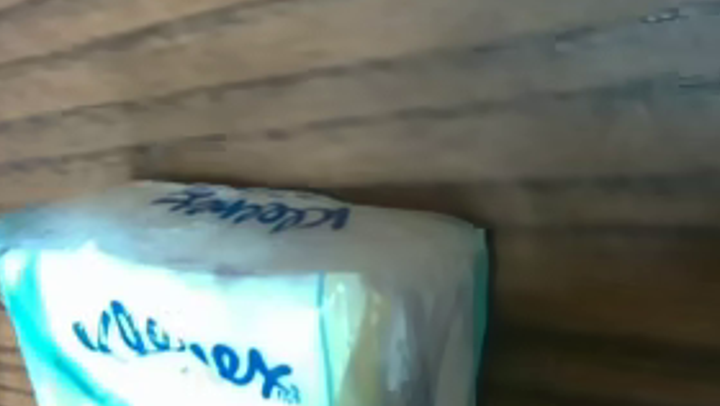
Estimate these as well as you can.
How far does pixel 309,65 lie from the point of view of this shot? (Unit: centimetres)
9.4
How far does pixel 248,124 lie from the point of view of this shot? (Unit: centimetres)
10.1
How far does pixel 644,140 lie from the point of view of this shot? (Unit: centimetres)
7.9
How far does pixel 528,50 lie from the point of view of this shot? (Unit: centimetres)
8.2
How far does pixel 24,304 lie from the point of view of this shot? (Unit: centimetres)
9.3
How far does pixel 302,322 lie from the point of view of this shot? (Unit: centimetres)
7.5
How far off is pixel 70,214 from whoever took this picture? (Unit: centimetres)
9.6
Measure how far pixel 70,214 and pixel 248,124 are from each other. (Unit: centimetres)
2.3
